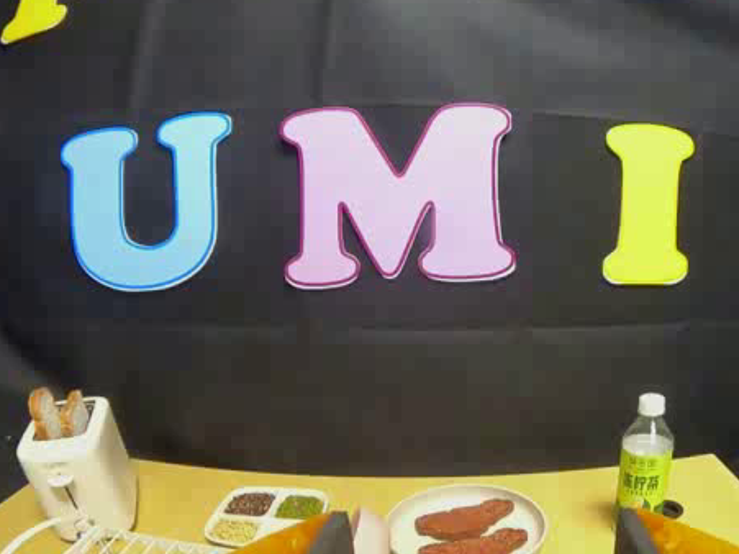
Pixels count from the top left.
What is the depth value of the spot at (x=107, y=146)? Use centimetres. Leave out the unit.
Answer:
75.3
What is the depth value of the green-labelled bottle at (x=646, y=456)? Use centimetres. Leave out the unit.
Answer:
46.6
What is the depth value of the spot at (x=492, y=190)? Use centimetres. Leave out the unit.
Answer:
73.3
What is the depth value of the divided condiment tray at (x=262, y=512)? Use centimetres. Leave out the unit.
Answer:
61.0
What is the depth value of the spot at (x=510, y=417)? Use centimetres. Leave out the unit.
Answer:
77.1
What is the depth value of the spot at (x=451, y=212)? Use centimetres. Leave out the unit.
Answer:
73.9
